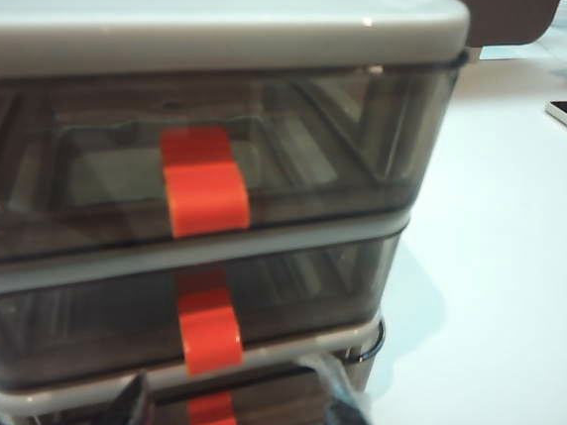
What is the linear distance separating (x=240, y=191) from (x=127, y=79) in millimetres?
31

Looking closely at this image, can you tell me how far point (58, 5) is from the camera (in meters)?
0.088

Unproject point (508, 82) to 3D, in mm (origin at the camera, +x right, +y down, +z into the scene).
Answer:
(269, -156, 543)

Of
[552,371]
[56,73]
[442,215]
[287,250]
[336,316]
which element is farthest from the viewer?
[442,215]

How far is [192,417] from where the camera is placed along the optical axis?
15.5 cm

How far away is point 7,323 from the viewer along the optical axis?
0.117m

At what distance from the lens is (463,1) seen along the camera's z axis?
1.669ft

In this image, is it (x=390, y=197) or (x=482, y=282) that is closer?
(x=390, y=197)

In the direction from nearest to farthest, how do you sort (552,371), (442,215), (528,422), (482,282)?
(528,422), (552,371), (482,282), (442,215)

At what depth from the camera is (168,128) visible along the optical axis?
95 millimetres

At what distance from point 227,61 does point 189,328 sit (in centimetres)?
7.2

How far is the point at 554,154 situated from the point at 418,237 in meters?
0.195

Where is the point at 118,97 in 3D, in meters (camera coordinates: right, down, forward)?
(-0.032, -0.023, 0.089)

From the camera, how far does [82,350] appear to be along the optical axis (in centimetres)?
12.8

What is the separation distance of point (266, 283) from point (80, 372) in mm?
60

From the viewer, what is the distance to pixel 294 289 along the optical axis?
140 millimetres

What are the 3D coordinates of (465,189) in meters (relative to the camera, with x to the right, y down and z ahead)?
(0.138, -0.017, 0.343)

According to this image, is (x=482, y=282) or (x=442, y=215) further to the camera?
(x=442, y=215)

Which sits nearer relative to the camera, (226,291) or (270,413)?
(226,291)

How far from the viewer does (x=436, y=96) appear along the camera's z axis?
10.9 cm

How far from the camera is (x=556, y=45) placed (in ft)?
2.289

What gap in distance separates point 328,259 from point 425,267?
0.497ft

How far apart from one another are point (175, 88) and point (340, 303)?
9.1 centimetres
